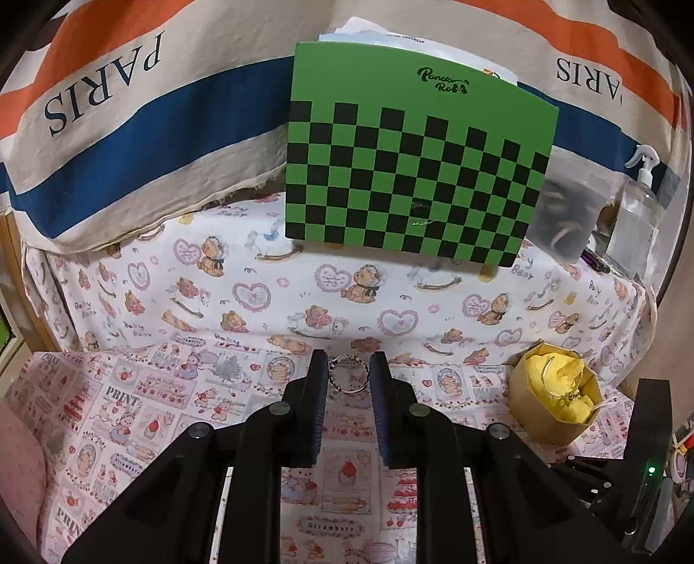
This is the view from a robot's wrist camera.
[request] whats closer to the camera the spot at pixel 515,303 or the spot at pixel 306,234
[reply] the spot at pixel 306,234
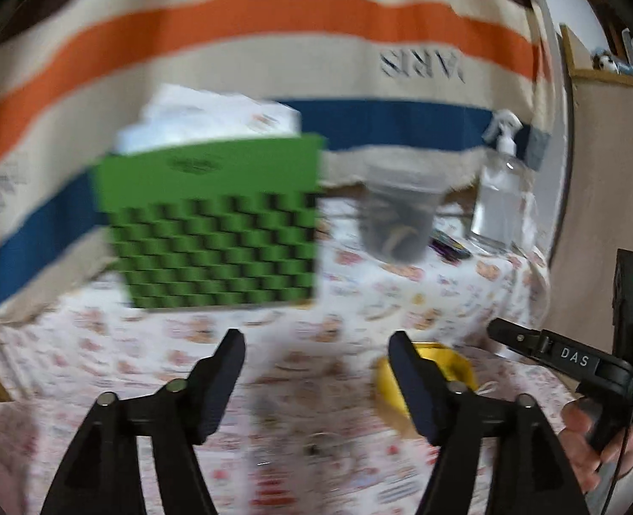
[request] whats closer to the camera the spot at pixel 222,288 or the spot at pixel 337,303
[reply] the spot at pixel 222,288
